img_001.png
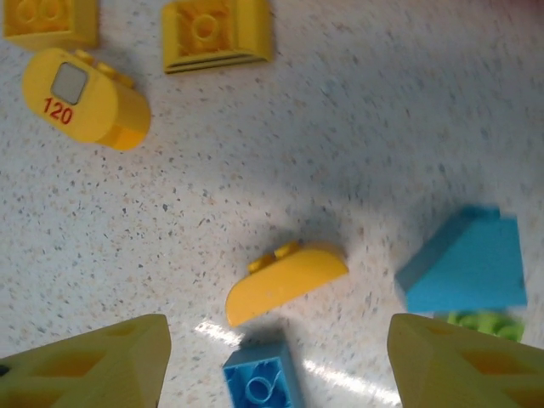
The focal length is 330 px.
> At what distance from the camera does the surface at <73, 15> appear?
About 18.6 cm from the camera.
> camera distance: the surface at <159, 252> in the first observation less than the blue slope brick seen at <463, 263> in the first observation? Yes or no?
no
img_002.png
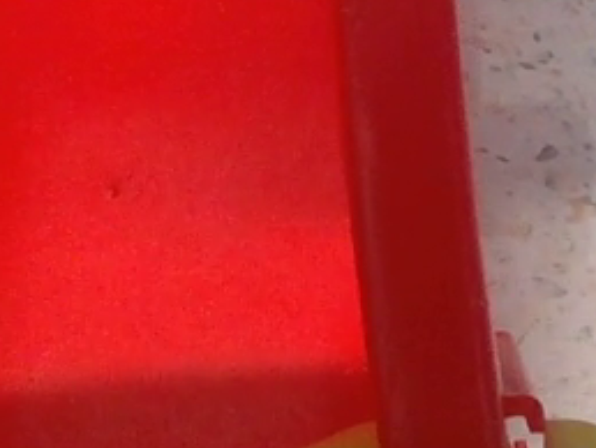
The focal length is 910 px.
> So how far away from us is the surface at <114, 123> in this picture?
15.5 cm or so.
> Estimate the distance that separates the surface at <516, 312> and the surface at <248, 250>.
Around 4.6 cm.
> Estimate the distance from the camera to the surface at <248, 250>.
About 15.1 cm.
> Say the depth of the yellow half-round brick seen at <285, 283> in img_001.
The depth is 15.5 cm.
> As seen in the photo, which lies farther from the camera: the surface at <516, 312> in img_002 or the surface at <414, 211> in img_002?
Looks like the surface at <516, 312> in img_002.
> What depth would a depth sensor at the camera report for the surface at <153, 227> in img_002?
I'd say 15.4 cm.
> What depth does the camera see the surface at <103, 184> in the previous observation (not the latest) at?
20.8 cm.
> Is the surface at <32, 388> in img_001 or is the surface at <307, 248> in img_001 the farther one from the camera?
My answer is the surface at <307, 248> in img_001.
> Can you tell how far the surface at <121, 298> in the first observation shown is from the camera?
Roughly 20.7 cm from the viewpoint.
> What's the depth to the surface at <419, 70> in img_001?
It's 17.0 cm away.
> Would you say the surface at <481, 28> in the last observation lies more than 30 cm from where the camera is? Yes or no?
no
